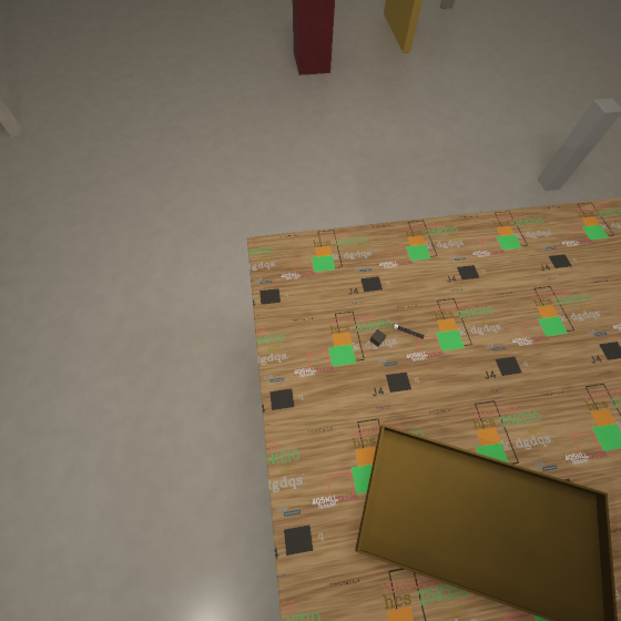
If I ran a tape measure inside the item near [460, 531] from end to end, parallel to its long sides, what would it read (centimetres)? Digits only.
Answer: 38
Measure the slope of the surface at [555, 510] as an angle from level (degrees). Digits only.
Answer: 0
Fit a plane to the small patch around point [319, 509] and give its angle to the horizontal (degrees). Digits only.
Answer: 0
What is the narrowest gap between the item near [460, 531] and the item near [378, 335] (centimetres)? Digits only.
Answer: 16
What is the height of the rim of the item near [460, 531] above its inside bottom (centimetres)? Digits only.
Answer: 2
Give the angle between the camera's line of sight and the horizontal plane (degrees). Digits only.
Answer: 62
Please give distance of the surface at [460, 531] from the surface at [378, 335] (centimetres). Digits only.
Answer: 36
